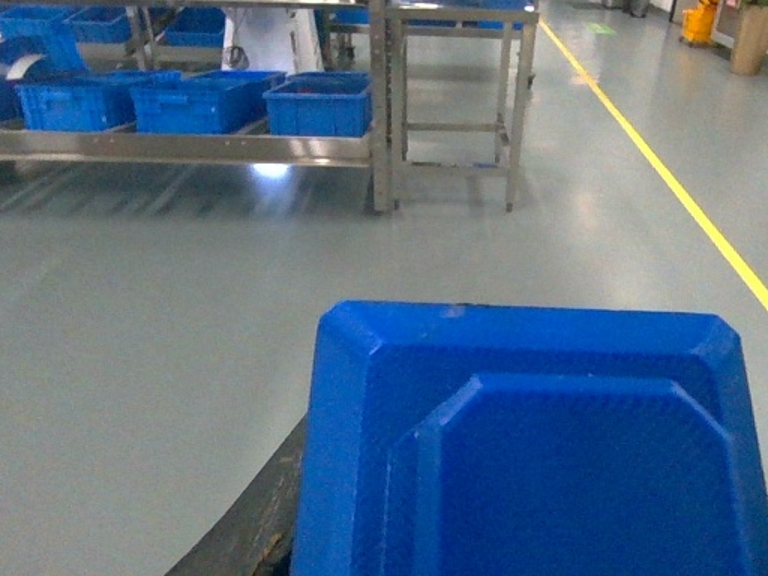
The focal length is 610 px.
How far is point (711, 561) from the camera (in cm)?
6.2
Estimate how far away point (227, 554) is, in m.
0.062
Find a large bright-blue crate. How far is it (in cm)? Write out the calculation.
Location: (317, 104)
Edges: (267, 104), (371, 104)
Apparent span = 371 - 267 = 104 px
True span ≈ 36.0 cm
Distance = focal length * true span / apparent span = 610 * 36.0 / 104 = 211.2 cm
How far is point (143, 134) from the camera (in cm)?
212.3
